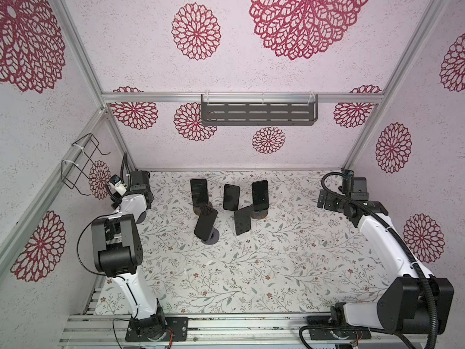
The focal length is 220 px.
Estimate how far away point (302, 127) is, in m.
1.080
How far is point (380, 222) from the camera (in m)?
0.536
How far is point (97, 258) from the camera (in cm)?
51.1
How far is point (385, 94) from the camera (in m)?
0.935
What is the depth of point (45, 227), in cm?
68.3
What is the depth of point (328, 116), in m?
1.044
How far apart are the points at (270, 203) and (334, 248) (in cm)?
33.8
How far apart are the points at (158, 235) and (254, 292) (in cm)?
47.1
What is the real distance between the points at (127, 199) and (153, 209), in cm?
41.9
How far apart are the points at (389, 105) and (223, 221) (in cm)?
87.0
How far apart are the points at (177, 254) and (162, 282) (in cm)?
11.9
